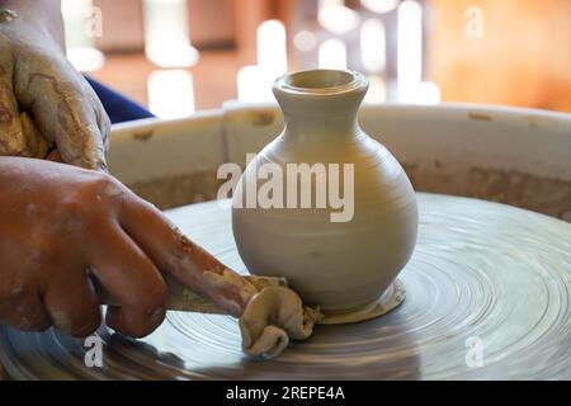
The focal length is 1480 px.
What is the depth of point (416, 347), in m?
0.802
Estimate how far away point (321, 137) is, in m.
0.814
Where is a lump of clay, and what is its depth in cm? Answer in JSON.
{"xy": [275, 321], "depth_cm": 79.1}
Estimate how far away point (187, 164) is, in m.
1.158
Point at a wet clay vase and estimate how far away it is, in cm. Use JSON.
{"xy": [329, 230], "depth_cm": 80.0}
